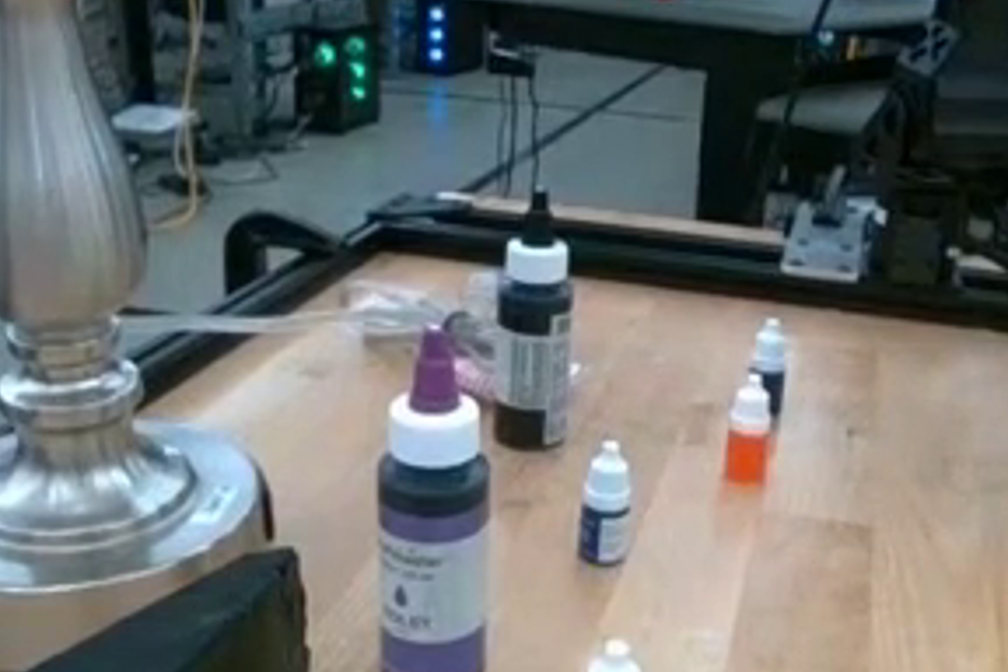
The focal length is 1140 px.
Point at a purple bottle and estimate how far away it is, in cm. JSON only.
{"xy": [432, 467], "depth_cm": 33.1}
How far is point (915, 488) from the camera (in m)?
0.512
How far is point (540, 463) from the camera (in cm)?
51.5
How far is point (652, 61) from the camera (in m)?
1.186
